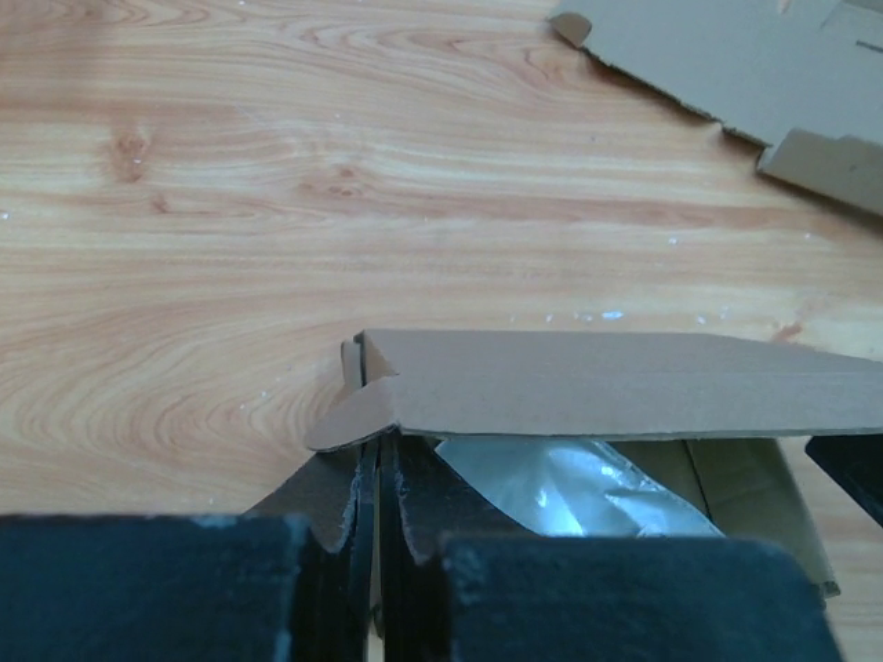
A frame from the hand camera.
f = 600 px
**Question:** How far away from the viewer does the box at [691, 399] sit?
**Answer:** In camera coordinates, the box at [691, 399] has a depth of 10.0 centimeters.

**Question:** What is the lateral distance, with direction, from the gripper tips to the box at [691, 399]?
**Answer:** The left-right offset of the box at [691, 399] with respect to the end effector is 5.3 centimeters right.

